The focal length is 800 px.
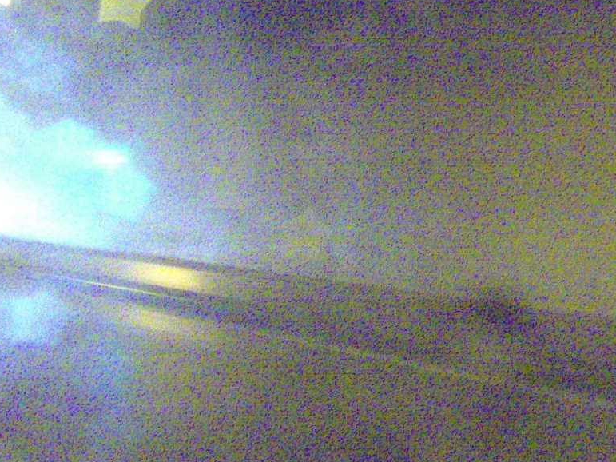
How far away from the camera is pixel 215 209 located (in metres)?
10.0

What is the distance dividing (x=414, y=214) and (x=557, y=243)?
159 centimetres

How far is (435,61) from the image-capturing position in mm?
7569

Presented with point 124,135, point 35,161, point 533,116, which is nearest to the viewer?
point 533,116

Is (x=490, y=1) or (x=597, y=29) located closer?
(x=597, y=29)

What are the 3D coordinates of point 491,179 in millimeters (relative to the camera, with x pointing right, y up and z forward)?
(1696, 463, 7252)

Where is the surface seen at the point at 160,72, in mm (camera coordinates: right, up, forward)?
(-1986, 2089, 10754)

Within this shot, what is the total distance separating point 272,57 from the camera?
921 cm

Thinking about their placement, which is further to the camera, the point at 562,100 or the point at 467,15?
the point at 467,15

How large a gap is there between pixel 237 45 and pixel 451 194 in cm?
352

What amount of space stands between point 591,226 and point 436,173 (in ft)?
5.45

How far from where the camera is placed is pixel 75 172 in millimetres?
12608

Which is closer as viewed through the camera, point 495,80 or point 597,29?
point 597,29

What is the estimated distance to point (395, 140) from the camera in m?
8.04

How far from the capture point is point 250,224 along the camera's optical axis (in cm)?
956

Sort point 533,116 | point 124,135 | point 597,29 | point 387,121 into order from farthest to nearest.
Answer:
point 124,135, point 387,121, point 533,116, point 597,29

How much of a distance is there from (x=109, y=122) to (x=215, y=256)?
126 inches

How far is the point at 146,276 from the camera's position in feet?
36.5

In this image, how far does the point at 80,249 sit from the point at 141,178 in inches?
64.0

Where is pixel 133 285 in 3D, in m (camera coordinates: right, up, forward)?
(-2.38, -0.71, 11.27)

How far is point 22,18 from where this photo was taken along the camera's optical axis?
12984mm

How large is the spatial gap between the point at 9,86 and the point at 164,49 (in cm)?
456

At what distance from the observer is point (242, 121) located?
9709 mm
